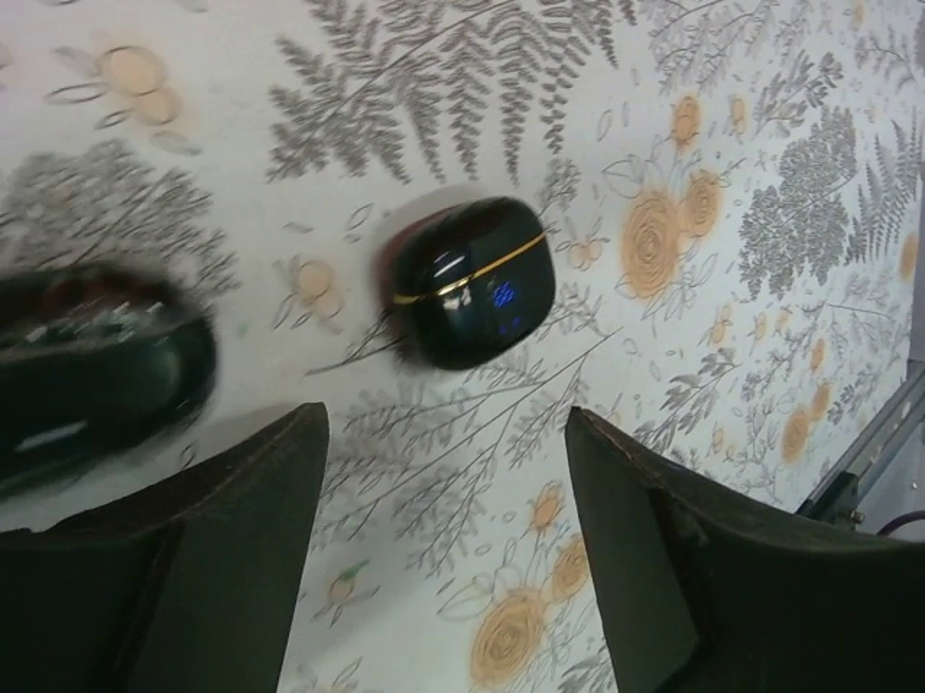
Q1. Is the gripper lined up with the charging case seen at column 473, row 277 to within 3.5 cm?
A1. Yes

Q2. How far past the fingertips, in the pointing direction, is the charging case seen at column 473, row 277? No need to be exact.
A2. About 3 cm

